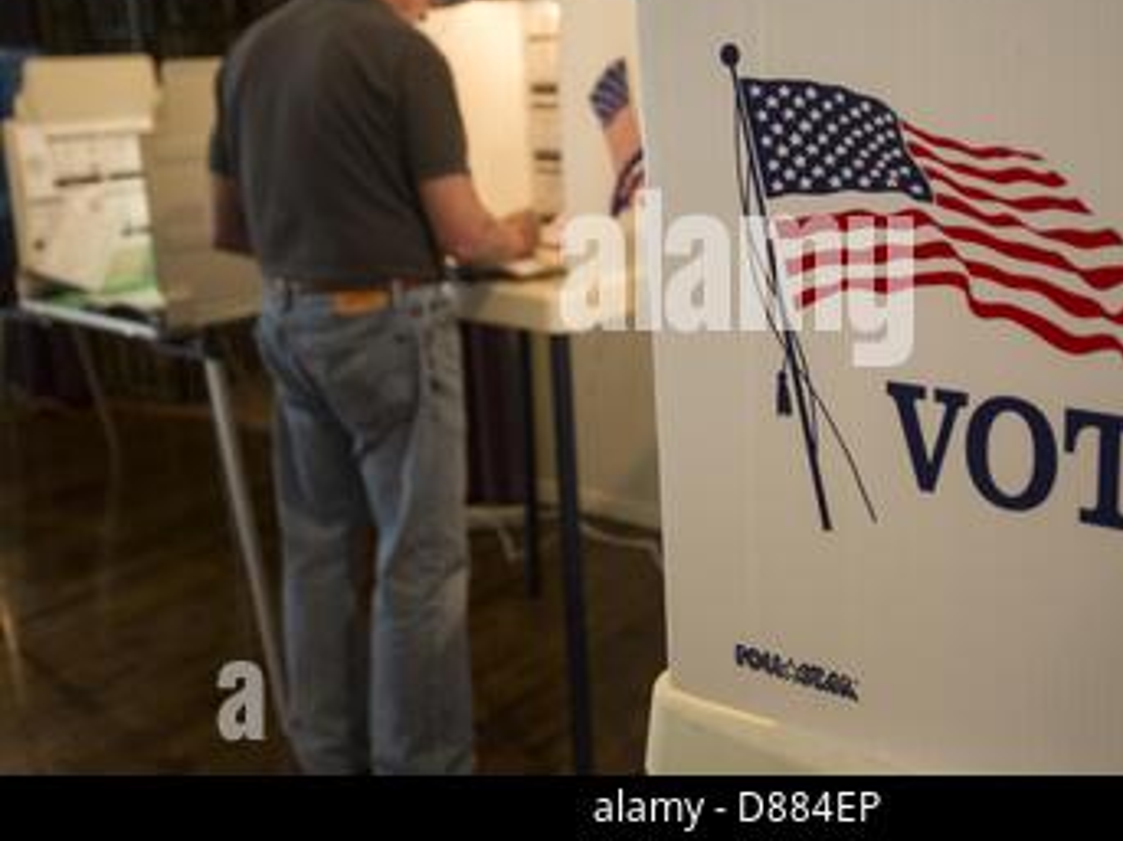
From where the picture was taken, pixel column 954, row 289 is about 181 cm away.
The camera sees the voting booth leg at column 571, row 557 at a depth of 340 cm.
Straight-line distance, the voting booth leg at column 571, row 557 to the blue jeans at column 351, row 495: 44 cm.
The distance between the lens and pixel column 888, row 296 is 184 cm.
The blue jeans lies at roughly 341 cm from the camera.
Between pixel column 227, row 279 and the man standing at voting booth, the one that comes first in depth is the man standing at voting booth.
Measured from the camera, pixel column 54, row 158 is 399 cm away.
